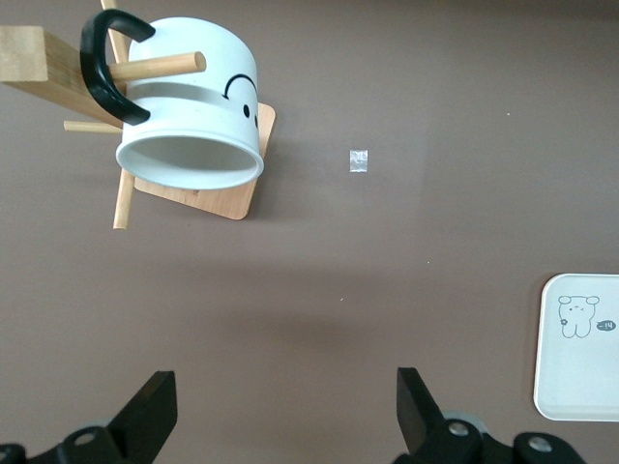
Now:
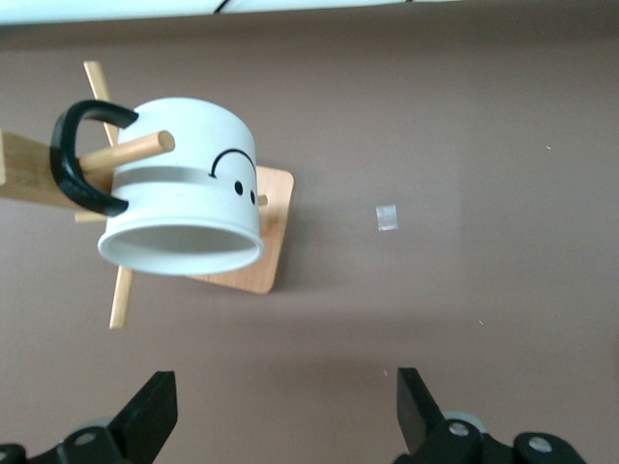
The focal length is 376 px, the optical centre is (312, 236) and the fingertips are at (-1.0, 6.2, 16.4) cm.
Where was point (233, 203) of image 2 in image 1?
[242, 124]
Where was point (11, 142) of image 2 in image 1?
[49, 41]
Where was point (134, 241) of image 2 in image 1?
[146, 151]
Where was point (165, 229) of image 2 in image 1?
[182, 141]
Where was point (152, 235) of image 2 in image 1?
[166, 146]
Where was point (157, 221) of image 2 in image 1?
[177, 132]
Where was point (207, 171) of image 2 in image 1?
[221, 92]
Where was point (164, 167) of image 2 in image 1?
[183, 84]
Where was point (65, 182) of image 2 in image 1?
[96, 86]
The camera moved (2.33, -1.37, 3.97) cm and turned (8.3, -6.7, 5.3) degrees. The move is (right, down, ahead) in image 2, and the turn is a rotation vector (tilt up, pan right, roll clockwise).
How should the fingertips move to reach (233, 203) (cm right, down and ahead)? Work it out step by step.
In image 1: (242, 124)
Lens distortion: small
Corrected for the turn = (242, 124) rotated by (-8.3, 6.7, -5.3) degrees = (281, 187)
Disparity in x = 281 − 233 = 48 px
Pixels from centre = 281 − 312 = -31 px
Depth = (focal length × move right − pixels from centre × move ahead) / disparity = (376 × 2.33 − (-31) × 3.97) / 48 = (876.08 − (-123.07)) / 48 = 999.15 / 48 = 20.8 cm
Right of the camera = (x − centre x) × depth / focal length = (233 − 312) × 20.8 / 376 = -4.4 cm
Down from the camera = (y − centre y) × depth / focal length = (203 − 236) × 20.8 / 376 = -1.8 cm
From the fingertips = (right, down, depth) − fingertips = (-4.4, -1.8, 20.8) − (-1.0, 6.2, 16.4) = (-3.4, -8.0, 4.4) cm
Between the fingers? no
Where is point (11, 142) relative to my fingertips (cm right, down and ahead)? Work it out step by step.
In image 1: (49, 41)
Lens distortion: small
Corrected for the turn = (49, 41) rotated by (-8.3, 6.7, -5.3) degrees = (109, 136)
Disparity in x = 109 − 11 = 98 px
Pixels from centre = 109 − 312 = -203 px
Depth = (focal length × move right − pixels from centre × move ahead) / disparity = (376 × 2.33 − (-203) × 3.97) / 98 = (876.08 − (-805.91)) / 98 = 1681.99 / 98 = 17.2 cm
Right of the camera ≈ -14.0 cm
Down from the camera ≈ -4.3 cm
From the fingertips = (right, down, depth) − fingertips = (-14.0, -4.3, 17.2) − (-1.0, 6.2, 16.4) = (-13.0, -10.5, 0.8) cm
Between the fingers? no
